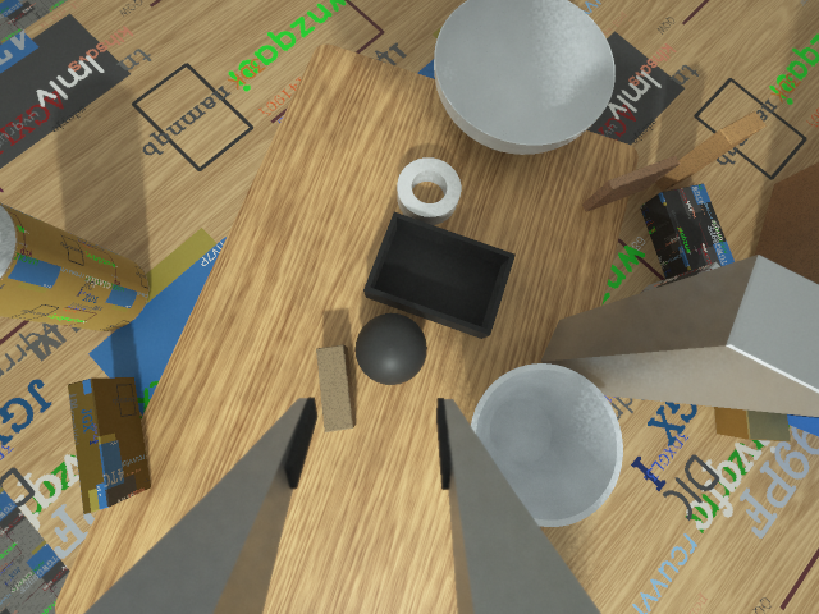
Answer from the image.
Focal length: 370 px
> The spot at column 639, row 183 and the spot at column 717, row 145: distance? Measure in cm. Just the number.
5.7
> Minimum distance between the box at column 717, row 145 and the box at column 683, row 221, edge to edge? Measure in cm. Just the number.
1.0
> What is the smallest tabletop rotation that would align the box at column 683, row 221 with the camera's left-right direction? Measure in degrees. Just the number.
77
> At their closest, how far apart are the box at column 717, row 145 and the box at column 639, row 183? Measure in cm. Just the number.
1.3
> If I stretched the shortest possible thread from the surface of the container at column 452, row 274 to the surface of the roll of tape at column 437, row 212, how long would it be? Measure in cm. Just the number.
0.9
